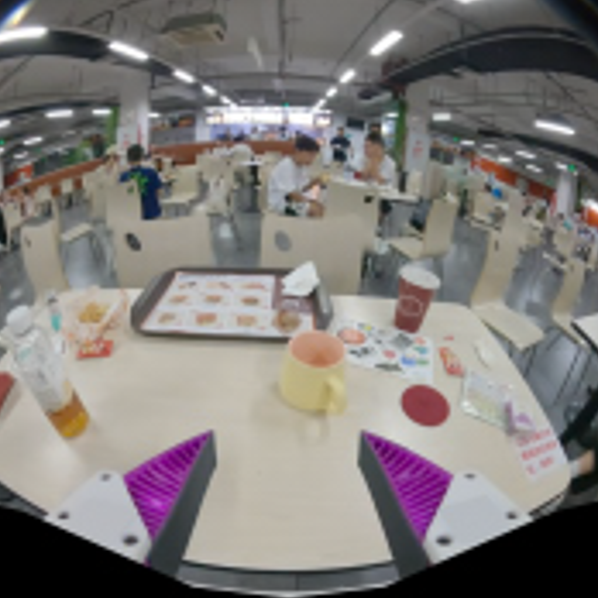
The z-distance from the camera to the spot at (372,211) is 1.84 m.
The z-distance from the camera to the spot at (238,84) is 6.14 m.
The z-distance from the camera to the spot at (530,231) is 3.03 m.
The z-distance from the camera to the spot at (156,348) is 0.52 m.
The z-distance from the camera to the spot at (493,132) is 5.84 m.
